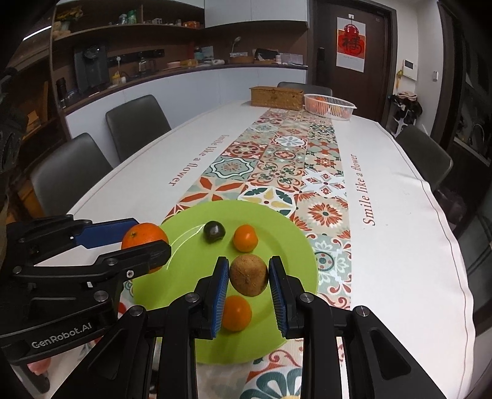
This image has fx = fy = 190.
<question>Would the white basket at (322, 106) mostly fit inside a crop of the image's right half?</question>
<answer>yes</answer>
<question>Suppose a depth sensor's output is colored so far things are bright and near things are dark. Which of the small brown fruit at (248, 273) or the small orange at (245, 240) shows up brighter?</question>
<answer>the small orange</answer>
